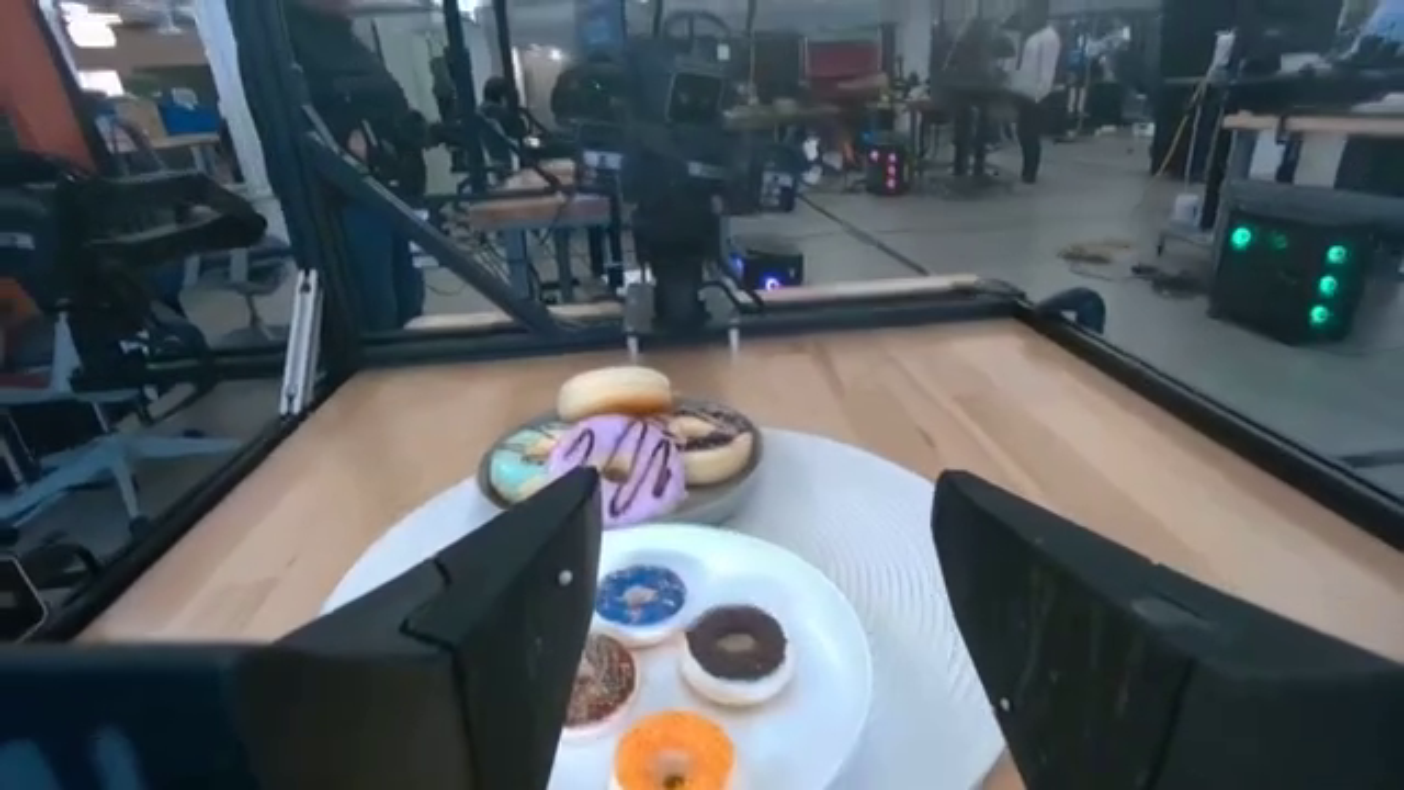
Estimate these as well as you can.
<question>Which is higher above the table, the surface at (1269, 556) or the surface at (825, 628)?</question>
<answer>surface at (825, 628)</answer>
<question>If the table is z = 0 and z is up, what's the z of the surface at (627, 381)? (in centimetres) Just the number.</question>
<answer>6.2</answer>
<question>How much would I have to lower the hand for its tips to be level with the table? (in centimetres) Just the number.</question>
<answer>19.2</answer>
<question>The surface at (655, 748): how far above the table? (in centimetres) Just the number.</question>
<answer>2.9</answer>
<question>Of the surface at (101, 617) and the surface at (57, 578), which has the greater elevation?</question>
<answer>surface at (57, 578)</answer>
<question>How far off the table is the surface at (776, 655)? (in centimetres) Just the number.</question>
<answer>2.4</answer>
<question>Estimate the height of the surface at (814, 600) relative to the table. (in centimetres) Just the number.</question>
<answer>2.3</answer>
